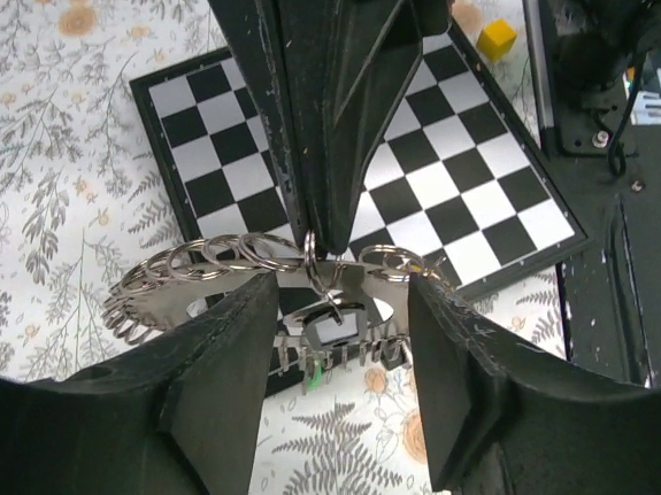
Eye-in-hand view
**Question:** In the left-right direction, how far is the flowery cloth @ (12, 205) from the fingers?
**Answer:** 29.9 cm to the left.

**Question:** left/right distance from the fingertips to the small yellow block
**Answer:** 14.8 cm to the right.

**Question:** Please estimate how far the flowery cloth lies ahead of the gripper tips along its pointing axis.
**Answer:** Approximately 21.6 cm.

